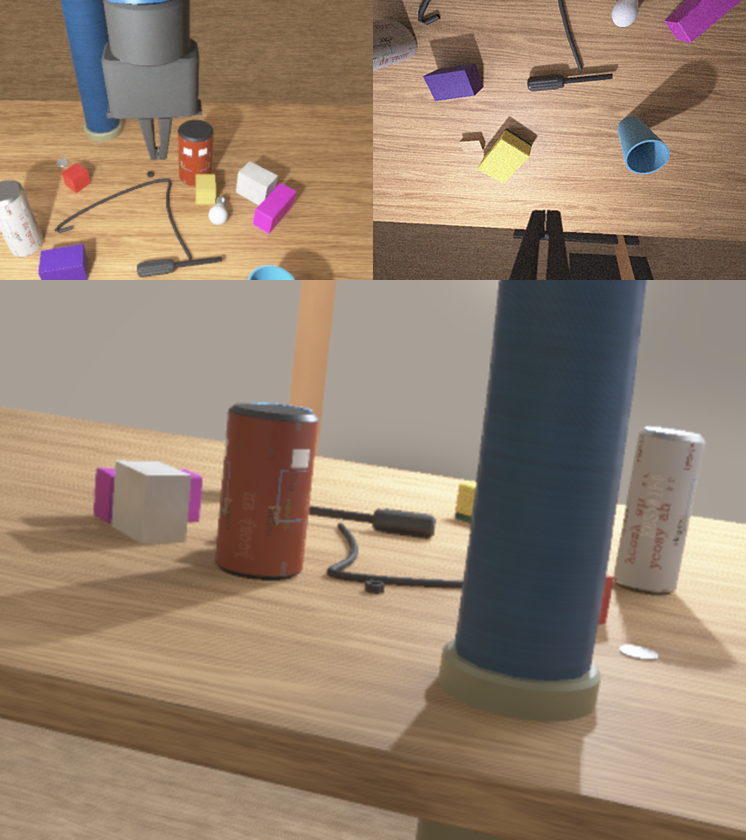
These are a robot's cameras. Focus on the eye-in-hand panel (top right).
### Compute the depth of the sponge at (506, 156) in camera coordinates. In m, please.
0.377

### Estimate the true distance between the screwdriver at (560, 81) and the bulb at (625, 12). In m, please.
0.123

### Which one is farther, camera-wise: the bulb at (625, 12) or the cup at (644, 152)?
cup

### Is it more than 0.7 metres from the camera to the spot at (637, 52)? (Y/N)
N.

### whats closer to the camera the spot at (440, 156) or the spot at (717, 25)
spot at (717, 25)

